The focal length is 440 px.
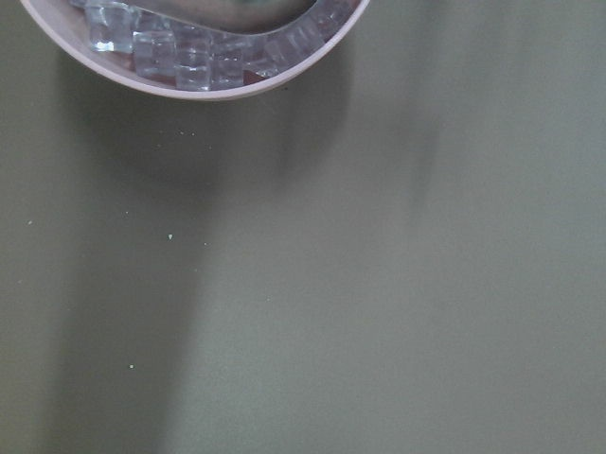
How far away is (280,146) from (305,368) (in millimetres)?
166

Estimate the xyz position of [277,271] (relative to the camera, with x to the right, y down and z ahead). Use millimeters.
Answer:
(-19, 34, 321)

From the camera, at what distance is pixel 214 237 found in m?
0.317

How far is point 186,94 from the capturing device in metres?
0.218

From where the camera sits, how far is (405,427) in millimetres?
333

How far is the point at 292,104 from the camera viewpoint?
1.029 ft

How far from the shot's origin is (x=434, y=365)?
331 mm

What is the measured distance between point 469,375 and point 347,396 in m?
0.095

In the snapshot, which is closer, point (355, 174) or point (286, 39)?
point (286, 39)

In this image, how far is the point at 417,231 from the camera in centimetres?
32.4

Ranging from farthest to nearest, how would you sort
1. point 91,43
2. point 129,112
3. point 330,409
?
point 330,409 > point 129,112 > point 91,43

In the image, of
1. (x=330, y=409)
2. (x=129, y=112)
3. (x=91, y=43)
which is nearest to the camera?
(x=91, y=43)

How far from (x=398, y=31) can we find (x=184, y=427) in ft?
1.084

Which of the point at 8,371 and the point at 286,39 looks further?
the point at 8,371

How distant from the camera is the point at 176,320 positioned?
12.59 inches

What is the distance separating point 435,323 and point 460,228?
2.93 inches

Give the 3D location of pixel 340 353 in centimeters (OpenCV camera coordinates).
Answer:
(2.8, 9.6, 32.7)

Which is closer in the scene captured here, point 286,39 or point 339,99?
point 286,39

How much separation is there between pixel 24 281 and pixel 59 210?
0.057m

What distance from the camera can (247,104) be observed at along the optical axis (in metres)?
0.313

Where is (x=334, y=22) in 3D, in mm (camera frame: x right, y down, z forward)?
(18, -114, 245)

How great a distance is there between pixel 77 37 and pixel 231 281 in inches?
7.10

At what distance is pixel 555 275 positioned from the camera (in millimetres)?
330
